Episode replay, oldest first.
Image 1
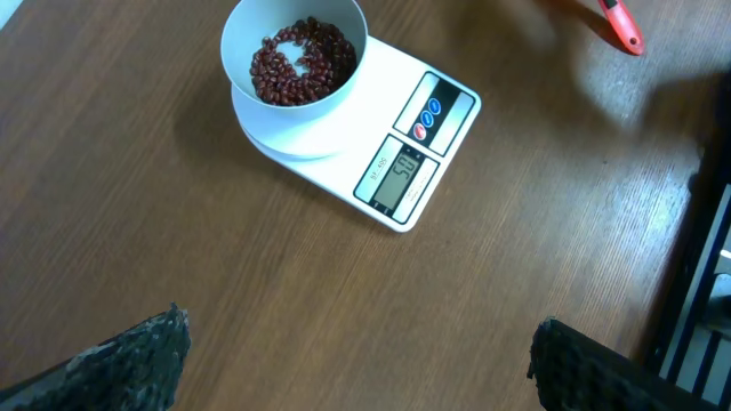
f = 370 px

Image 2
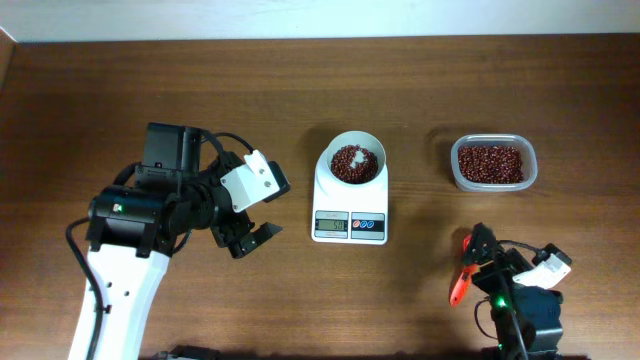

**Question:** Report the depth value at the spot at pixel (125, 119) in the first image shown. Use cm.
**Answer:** 39.0 cm, roughly.

